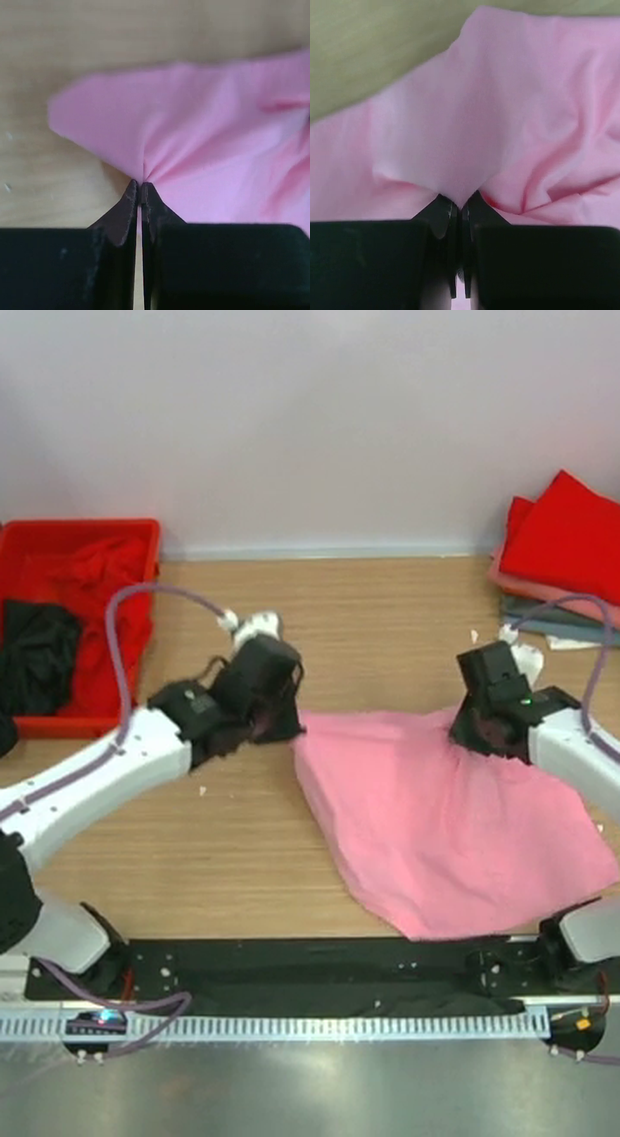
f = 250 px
In this picture, how far from the camera is the pink t-shirt at pixel (211, 129)? Roughly is fine. Reply in plain English.
The pink t-shirt at pixel (211, 129) is at a depth of 28 cm.

Given the surface at (68, 211) and the surface at (272, 44), return the one farther from the camera. Reply in plain English.
Comparing the surface at (272, 44) and the surface at (68, 211), the more distant object is the surface at (272, 44).

How far into the scene is the surface at (33, 279), counting from the camera? Roughly is fine. Reply in plain English.
From the viewpoint of this photo, the surface at (33, 279) is 3 cm away.

